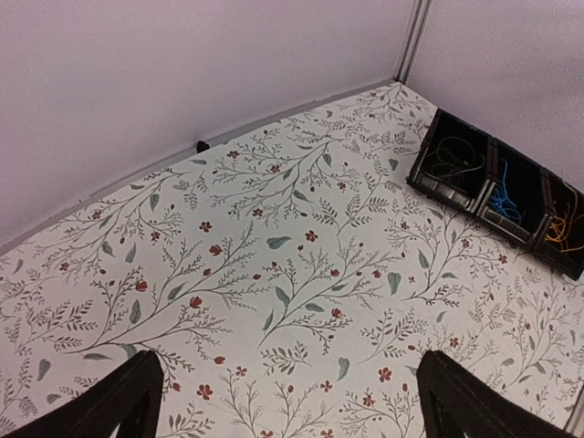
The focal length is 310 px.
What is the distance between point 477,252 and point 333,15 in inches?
18.94

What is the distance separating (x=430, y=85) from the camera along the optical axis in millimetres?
707

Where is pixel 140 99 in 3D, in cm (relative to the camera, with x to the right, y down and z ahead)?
(-21.5, -16.7, 39.4)

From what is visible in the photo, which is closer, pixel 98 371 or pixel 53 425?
pixel 53 425

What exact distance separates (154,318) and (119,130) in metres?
0.28

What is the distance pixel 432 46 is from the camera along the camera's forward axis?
64.3 centimetres

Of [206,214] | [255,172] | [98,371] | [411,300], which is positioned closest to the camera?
[98,371]

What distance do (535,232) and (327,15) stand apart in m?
0.52

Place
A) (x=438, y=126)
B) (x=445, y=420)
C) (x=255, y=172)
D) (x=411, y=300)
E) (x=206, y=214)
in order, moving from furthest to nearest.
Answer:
(x=438, y=126)
(x=255, y=172)
(x=206, y=214)
(x=411, y=300)
(x=445, y=420)

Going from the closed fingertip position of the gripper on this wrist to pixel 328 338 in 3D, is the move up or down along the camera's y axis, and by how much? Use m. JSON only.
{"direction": "down", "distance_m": 0.089}

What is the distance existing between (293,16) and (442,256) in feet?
1.47

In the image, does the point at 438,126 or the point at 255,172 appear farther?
the point at 438,126

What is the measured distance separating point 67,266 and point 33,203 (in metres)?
0.13

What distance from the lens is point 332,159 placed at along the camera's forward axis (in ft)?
1.67

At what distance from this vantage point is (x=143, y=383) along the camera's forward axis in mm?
80

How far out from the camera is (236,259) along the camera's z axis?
15.10 inches

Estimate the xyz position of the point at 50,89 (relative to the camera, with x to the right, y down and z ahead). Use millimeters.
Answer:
(-302, -158, 292)

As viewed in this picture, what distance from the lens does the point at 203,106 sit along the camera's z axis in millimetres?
478

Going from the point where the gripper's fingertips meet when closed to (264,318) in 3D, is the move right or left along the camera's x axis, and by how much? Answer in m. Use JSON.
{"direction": "left", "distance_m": 0.029}

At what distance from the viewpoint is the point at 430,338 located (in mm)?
336

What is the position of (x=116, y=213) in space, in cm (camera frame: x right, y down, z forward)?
(-25.2, -0.1, 40.7)

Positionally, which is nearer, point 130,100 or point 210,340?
point 210,340

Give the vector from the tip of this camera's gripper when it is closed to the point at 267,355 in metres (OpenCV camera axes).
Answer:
(-0.024, 0.101, 0.221)

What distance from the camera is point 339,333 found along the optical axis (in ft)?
1.10

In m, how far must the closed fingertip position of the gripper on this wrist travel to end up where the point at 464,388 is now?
0.06

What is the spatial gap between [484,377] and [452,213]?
262 mm

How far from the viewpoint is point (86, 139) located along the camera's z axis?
1.231ft
